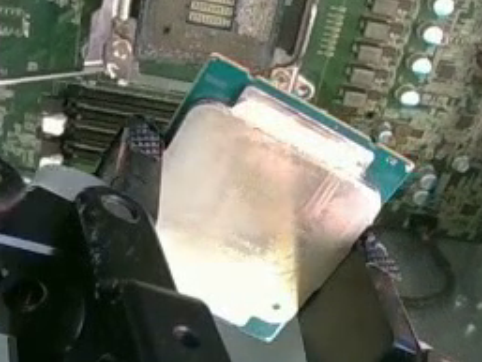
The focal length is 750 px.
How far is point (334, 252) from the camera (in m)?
0.148
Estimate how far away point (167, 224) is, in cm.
14.5
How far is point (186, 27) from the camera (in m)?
0.309
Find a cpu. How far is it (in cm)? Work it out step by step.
Pixel: (267, 216)
Edges: (164, 151), (343, 257)
Span in the image = √((343 - 164)² + (257 - 151)²) = 208 px
True span ≈ 4.2 cm
Distance from the camera = focal length · true span / span in the image = 750 · 4.2 / 208 = 15.1 cm
